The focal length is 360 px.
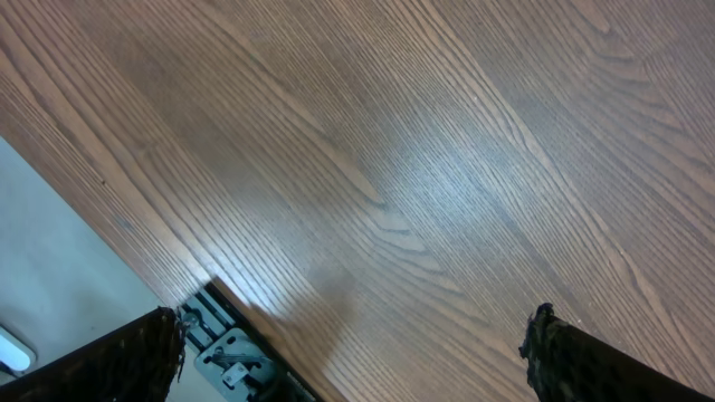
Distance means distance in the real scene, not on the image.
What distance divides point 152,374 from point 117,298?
40.2cm

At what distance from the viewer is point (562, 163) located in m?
0.38

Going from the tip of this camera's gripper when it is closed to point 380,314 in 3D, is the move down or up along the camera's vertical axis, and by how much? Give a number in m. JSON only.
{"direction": "down", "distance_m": 0.092}

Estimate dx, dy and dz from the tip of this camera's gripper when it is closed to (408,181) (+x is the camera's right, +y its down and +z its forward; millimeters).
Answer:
(53, -55, 288)

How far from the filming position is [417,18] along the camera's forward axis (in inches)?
14.14

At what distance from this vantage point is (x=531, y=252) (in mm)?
393

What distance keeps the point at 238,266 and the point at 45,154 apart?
0.24 metres

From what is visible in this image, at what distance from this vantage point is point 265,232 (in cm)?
39.3

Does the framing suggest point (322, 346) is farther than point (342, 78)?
Yes

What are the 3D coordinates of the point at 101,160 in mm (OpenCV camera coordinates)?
(-275, -44, 384)

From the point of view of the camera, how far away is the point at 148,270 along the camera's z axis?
402 millimetres

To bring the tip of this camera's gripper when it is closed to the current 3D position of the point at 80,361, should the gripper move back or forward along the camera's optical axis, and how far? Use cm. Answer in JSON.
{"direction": "back", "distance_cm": 3.0}

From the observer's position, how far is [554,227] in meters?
0.39

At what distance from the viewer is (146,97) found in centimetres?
37.4

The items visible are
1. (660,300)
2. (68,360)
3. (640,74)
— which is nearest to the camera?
(68,360)

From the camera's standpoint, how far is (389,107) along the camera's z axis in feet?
1.22

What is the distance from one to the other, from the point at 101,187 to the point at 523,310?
482 mm

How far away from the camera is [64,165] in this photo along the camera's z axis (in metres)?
0.39

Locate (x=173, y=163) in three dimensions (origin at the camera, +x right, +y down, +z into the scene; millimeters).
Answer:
(-197, -41, 384)

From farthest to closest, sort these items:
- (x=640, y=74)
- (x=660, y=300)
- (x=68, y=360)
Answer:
1. (x=660, y=300)
2. (x=640, y=74)
3. (x=68, y=360)

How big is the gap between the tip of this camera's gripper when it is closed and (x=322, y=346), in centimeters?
34.7

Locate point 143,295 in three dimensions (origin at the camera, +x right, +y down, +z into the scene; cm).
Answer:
(-24.3, 10.6, 40.7)

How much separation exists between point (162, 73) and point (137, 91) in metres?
0.03

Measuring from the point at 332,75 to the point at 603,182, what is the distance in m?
0.31

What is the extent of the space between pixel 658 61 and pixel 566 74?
3.62 inches

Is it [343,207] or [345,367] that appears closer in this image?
[343,207]

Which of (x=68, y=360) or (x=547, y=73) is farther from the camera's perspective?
(x=547, y=73)
